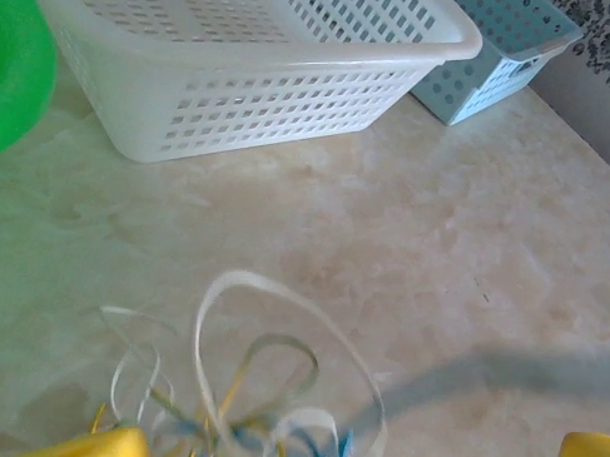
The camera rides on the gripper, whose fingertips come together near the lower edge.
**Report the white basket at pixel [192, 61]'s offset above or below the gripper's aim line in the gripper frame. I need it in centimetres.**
The gripper's vertical error to the white basket at pixel [192, 61], expressed in its own frame, is 6.3 cm up.

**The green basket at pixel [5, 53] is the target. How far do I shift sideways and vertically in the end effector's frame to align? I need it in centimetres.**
In the gripper's frame, pointing the fingers straight at the green basket at pixel [5, 53] calls for a shift of 12.4 cm left and 6.7 cm up.

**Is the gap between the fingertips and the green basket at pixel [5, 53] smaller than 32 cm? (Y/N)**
Y

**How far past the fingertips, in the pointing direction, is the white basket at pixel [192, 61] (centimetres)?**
The gripper's remaining advance to be level with the white basket at pixel [192, 61] is 14.5 cm.

